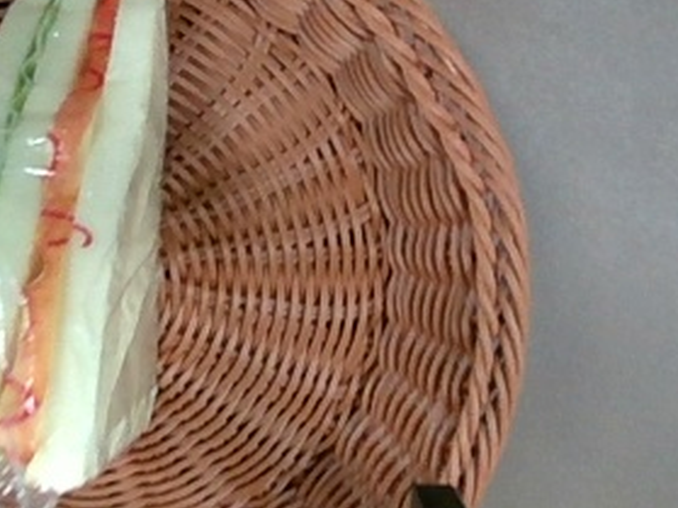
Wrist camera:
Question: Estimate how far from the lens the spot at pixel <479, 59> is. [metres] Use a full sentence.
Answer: Looking through the camera, the spot at pixel <479, 59> is about 0.314m away.

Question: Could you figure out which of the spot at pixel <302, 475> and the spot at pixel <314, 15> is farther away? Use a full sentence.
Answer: Of the spot at pixel <302, 475> and the spot at pixel <314, 15>, the camera is farther from the spot at pixel <302, 475>.

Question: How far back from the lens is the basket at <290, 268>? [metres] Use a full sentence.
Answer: Looking through the camera, the basket at <290, 268> is about 0.316m away.

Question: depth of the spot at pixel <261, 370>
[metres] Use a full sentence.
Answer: The distance between the lens and the spot at pixel <261, 370> is 0.329m.

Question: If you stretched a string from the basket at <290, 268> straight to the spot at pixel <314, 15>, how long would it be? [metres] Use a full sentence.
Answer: The straight-line distance between the basket at <290, 268> and the spot at pixel <314, 15> is 0.087m.

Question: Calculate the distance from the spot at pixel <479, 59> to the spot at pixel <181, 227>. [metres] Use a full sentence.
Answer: The spot at pixel <479, 59> and the spot at pixel <181, 227> sit about 0.114m from each other.

